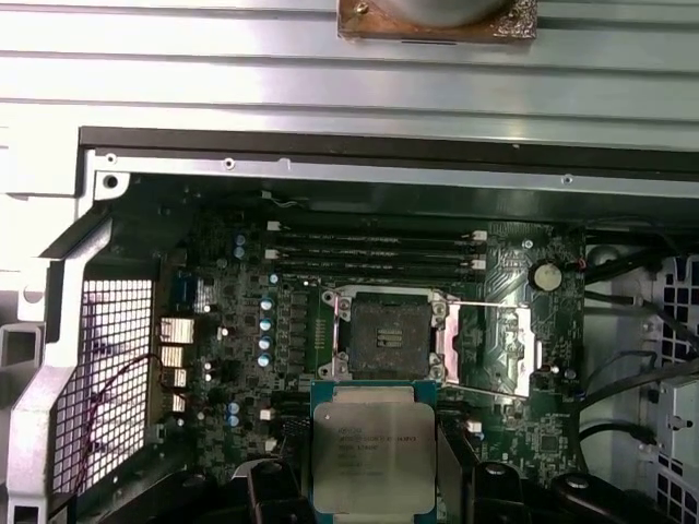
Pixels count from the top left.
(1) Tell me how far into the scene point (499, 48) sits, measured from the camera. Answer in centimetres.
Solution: 33.7cm
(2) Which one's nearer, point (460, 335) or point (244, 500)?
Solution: Point (244, 500)
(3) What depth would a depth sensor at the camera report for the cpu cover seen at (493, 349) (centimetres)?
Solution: 32.0cm
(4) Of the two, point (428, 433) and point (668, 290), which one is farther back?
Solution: Point (668, 290)
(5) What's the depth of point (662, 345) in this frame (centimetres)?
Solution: 32.3cm
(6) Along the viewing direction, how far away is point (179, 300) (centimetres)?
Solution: 31.7cm
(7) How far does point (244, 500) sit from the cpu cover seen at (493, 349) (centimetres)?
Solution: 25.4cm
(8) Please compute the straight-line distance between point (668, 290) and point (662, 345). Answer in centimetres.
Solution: 4.2cm
